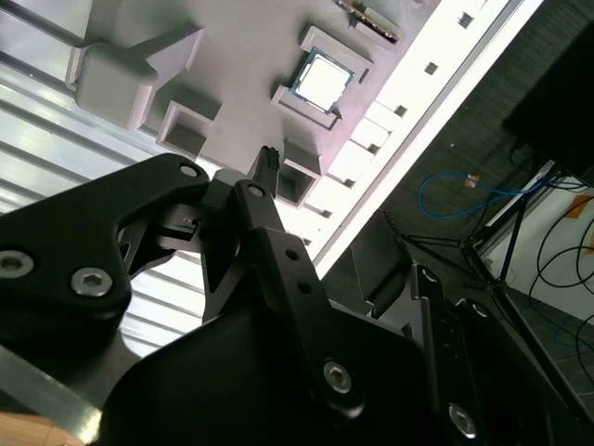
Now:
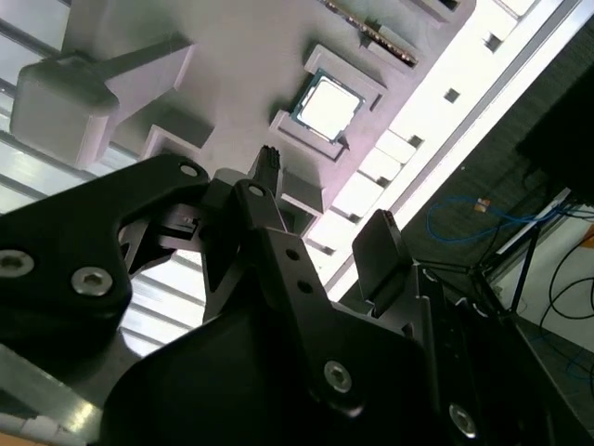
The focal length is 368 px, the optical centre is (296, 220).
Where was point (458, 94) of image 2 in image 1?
[436, 66]
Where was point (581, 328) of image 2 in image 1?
[568, 296]
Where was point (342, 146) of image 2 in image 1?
[336, 116]
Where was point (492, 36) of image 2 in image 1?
[464, 14]
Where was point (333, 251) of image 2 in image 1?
[330, 213]
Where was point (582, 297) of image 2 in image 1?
[569, 266]
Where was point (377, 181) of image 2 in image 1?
[368, 148]
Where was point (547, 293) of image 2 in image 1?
[535, 263]
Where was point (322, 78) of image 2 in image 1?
[316, 56]
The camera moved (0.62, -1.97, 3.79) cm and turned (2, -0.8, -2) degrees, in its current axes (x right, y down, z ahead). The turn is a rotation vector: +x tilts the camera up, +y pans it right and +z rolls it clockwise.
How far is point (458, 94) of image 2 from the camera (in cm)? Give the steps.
Match in image 1: (436, 66)
Lens distortion: small
With the camera's turn undone = (436, 66) rotated by (-2, 0.8, 2) degrees = (445, 85)
Shift in x = 445 - 458 = -13 px
Pixels from centre = 445 - 296 = 149 px
Depth = (focal length × move right - pixels from centre × move ahead) / shift = (368 × 0.62 - 149 × 3.79) / (-13) = (228.16 - 564.71) / (-13) = -336.55 / (-13) = 25.9 cm
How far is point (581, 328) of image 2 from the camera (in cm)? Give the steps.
Match in image 1: (568, 296)
Lens distortion: small
With the camera's turn undone = (568, 296) rotated by (-2, 0.8, 2) degrees = (575, 320)
Shift in y = 320 - 328 = -8 px, too small to triangulate
Depth by eye ≈ 139.6 cm
